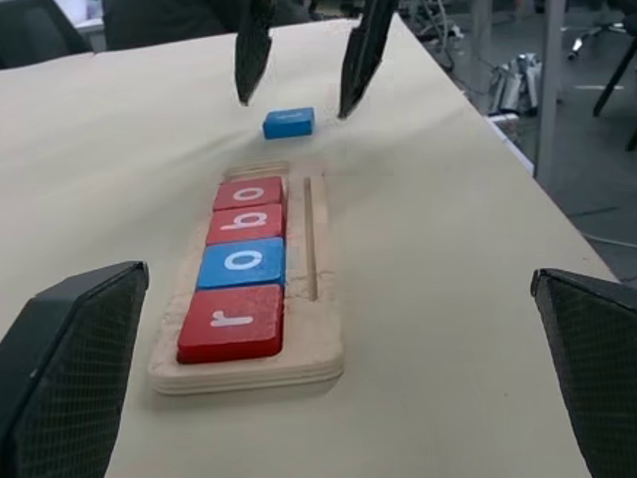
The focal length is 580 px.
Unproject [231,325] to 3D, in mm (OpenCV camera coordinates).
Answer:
(-28, 28, 183)

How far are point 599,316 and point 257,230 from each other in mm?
168

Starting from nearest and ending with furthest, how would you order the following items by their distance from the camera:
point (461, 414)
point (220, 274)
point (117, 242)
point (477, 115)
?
point (461, 414)
point (220, 274)
point (117, 242)
point (477, 115)

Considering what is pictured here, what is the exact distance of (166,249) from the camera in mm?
266

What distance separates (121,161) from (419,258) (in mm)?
227

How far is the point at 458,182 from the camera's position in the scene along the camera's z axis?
0.28m

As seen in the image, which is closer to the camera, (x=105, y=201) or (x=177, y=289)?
(x=177, y=289)

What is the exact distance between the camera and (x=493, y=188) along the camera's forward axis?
0.28 meters

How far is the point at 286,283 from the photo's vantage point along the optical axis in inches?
8.22

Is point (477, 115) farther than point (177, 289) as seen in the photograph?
Yes

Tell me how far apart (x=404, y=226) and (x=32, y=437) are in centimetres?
20.7

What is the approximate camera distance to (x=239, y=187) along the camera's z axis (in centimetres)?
28.0

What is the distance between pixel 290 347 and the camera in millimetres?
179

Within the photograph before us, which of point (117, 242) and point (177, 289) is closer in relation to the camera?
point (177, 289)

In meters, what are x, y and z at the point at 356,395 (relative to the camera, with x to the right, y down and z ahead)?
(0.011, 0.047, 0.170)

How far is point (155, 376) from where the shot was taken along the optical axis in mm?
176

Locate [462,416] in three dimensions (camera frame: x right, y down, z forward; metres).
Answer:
(0.040, 0.049, 0.157)

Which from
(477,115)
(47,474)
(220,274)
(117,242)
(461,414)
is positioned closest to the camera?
(47,474)

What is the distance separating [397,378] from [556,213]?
120mm

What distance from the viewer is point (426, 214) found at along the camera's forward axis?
260 millimetres

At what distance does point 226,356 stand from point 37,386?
11.7 cm

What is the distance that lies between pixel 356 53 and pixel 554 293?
0.27 metres

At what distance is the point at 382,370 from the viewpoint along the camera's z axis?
17.8cm
